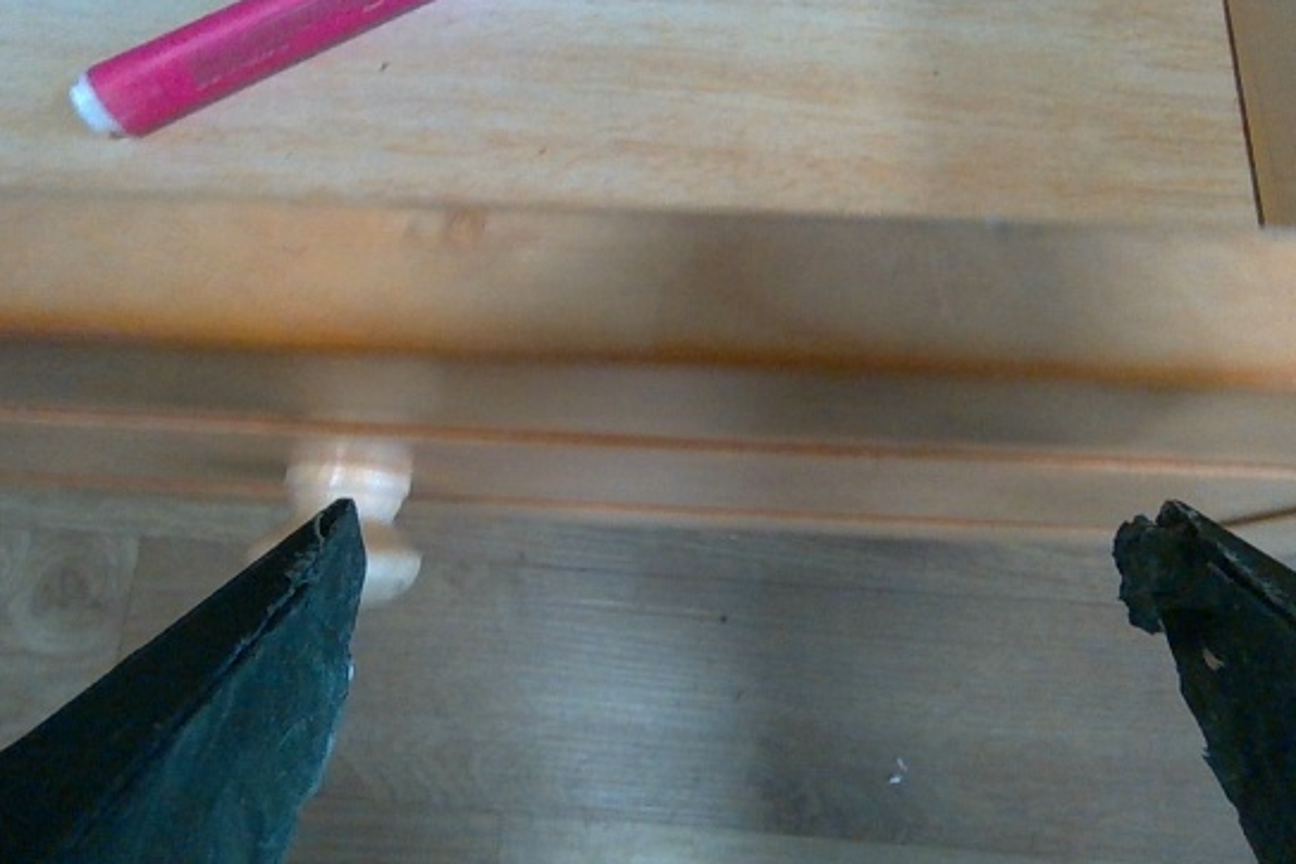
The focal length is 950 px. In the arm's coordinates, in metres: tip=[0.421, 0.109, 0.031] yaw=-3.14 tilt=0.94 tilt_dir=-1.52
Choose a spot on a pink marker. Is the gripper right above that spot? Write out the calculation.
Pink marker: pixel (170, 75)
Where the gripper would land: (727, 681)
Gap right in the image ≈ -0.116 m
Gap up in the image ≈ 0.103 m
Image right, in the arm's axes = (cos(yaw), sin(yaw)) = (cos(-3.14), sin(-3.14)) = (-1.000, -0.002)
Image up, in the arm's axes = (-sin(yaw), cos(yaw)) = (0.002, -1.000)
Move = gap right · image right + gap up · image up = -0.116 · (-1.000, -0.002) + 0.103 · (0.002, -1.000) = (0.116, -0.103) m
Goal = tip + move = (0.421, 0.109) + (0.116, -0.103) = (0.537, 0.006) m
Length of the move = √(0.116² + (-0.103)²) = 0.155 m
Lined up (within 0.02 m)? 0.155 ≥ 0.02, so no
